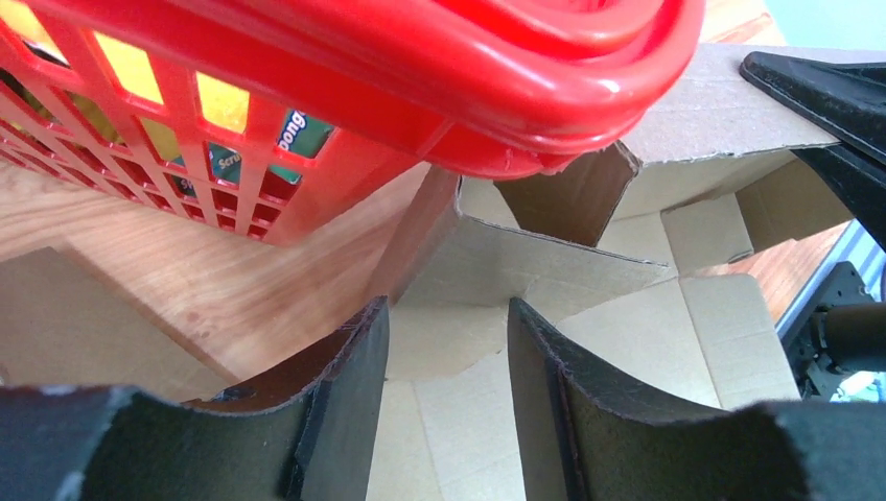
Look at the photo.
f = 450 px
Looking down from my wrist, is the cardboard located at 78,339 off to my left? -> yes
